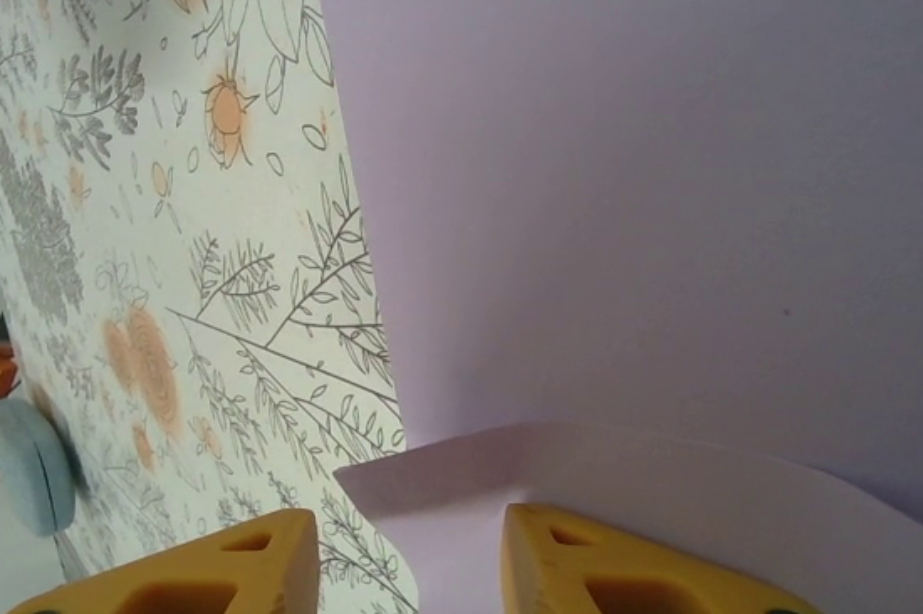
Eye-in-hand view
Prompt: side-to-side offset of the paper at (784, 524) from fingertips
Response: Right 36 millimetres

